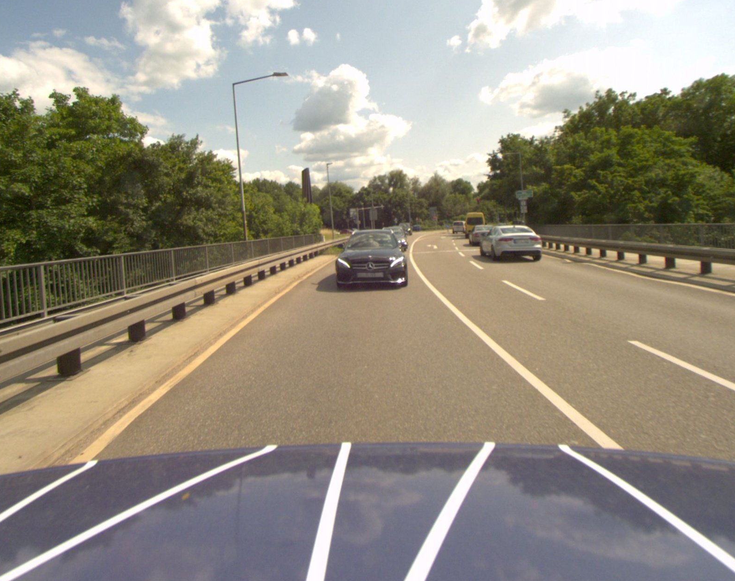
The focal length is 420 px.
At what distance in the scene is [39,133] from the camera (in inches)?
582

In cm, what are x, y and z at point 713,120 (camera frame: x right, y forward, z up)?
(3674, 4495, 1813)

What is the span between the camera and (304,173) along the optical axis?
73.3 metres

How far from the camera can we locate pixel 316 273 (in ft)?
49.9

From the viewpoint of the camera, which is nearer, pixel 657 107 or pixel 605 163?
pixel 605 163

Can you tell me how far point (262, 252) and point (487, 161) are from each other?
4696cm

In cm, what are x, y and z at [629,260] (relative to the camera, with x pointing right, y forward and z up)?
(904, 1517, 110)

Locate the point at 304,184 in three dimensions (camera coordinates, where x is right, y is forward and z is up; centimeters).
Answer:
(-1135, 7345, 1906)

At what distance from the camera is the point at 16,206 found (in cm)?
1658

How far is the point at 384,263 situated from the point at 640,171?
31.0 m

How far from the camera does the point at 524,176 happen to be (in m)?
45.7

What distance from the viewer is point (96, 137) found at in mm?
19189

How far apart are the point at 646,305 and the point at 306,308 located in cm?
668

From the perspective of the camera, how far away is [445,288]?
36.4 ft

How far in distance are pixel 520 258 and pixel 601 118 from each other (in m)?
47.0

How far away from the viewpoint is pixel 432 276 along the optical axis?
13.8 meters

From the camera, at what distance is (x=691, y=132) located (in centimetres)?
4681

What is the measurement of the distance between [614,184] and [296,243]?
78.6 feet

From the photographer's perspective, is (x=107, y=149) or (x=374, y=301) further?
(x=107, y=149)

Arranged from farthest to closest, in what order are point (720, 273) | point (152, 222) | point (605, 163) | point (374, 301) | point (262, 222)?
point (605, 163) → point (262, 222) → point (152, 222) → point (720, 273) → point (374, 301)

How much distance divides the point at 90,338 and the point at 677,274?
1328cm

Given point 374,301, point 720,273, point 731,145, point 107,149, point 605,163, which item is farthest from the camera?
point 731,145

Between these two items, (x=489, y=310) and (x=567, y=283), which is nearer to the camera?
(x=489, y=310)
